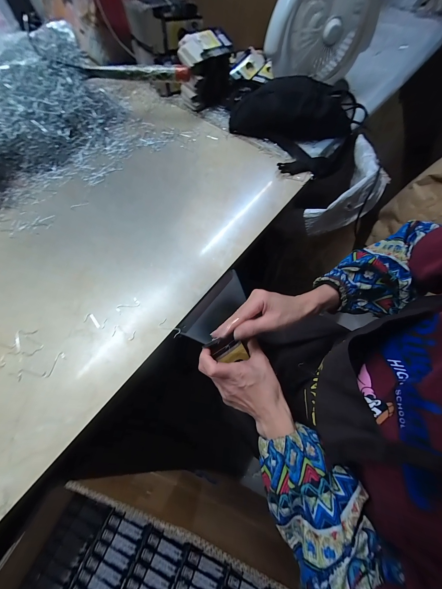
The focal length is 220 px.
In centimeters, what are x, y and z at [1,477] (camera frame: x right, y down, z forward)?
(-27.0, 22.6, 27.9)

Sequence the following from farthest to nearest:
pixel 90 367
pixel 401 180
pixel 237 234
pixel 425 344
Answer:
pixel 401 180 > pixel 237 234 > pixel 90 367 > pixel 425 344

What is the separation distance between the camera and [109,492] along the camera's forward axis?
0.320 m

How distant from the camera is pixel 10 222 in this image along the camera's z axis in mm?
423

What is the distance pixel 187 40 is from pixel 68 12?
1.339 ft

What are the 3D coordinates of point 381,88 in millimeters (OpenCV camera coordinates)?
(455, -585, 631)

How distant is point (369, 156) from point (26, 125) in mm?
721

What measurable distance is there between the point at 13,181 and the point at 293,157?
1.928 ft

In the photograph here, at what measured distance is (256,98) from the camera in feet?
1.565

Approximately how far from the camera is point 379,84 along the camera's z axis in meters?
0.636

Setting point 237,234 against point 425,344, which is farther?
point 237,234

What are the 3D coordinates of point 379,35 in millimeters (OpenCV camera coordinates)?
(490, -800, 685)

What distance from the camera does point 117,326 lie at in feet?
1.158

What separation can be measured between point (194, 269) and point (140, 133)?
388 millimetres

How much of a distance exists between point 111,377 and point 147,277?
0.165 m

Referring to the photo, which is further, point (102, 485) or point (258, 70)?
point (258, 70)

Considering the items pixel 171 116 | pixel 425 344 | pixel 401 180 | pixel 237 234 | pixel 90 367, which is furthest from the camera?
pixel 401 180

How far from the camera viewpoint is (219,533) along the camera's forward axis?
32.6cm

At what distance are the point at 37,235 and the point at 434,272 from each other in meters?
0.615

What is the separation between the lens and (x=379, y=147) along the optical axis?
117.5 cm

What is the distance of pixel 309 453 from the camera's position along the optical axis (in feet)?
0.890

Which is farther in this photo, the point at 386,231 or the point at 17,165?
the point at 386,231

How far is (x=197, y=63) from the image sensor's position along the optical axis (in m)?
0.490
